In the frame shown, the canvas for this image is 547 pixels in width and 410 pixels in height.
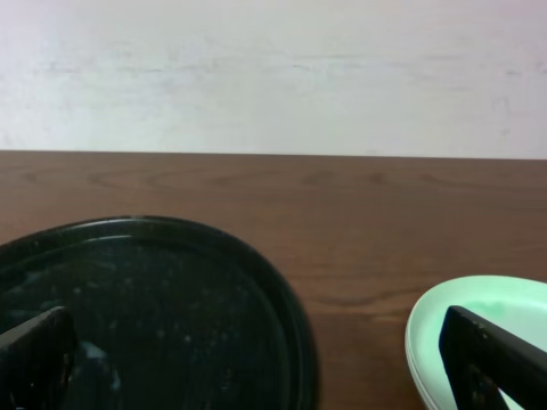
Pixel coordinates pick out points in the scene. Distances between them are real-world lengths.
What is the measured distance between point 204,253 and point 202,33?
334mm

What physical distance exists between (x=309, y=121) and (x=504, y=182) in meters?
0.273

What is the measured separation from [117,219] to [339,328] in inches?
10.30

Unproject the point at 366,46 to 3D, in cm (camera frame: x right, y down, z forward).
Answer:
(12.6, -21.6, 50.8)

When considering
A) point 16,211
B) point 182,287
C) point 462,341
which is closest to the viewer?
point 462,341

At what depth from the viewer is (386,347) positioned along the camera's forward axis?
10.94 inches

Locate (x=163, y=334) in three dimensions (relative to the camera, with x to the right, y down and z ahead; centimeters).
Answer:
(-8.7, 10.2, 28.7)

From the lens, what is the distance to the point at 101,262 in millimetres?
361

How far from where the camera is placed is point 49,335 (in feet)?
0.265

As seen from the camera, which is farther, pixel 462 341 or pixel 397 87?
pixel 397 87

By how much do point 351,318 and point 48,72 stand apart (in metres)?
0.589

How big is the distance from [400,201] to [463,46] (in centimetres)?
22.7

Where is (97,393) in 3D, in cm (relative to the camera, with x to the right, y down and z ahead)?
(-12.1, 13.0, 24.6)

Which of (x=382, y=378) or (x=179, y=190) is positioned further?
(x=179, y=190)

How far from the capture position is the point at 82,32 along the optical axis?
0.537 m

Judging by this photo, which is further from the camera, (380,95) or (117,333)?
(380,95)

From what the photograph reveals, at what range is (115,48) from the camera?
1.781 ft

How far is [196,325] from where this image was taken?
294mm

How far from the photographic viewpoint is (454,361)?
0.093 m

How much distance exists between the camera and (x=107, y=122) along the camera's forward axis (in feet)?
1.974

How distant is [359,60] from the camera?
0.517m

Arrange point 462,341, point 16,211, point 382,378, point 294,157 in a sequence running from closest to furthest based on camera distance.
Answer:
point 462,341
point 382,378
point 16,211
point 294,157

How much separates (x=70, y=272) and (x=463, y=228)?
1.343 ft
